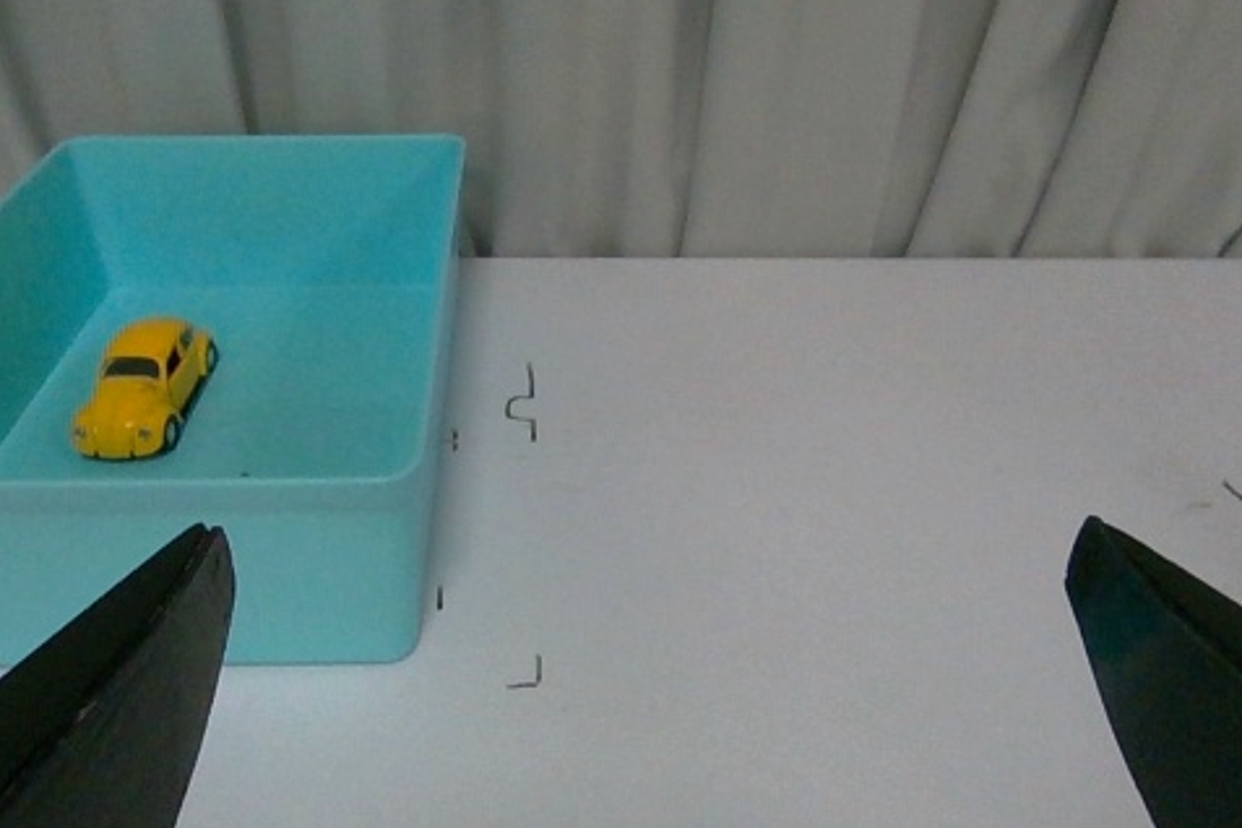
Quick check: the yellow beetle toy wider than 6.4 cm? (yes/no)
no
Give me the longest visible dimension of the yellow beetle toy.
8.0 cm
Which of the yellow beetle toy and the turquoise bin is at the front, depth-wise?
the turquoise bin
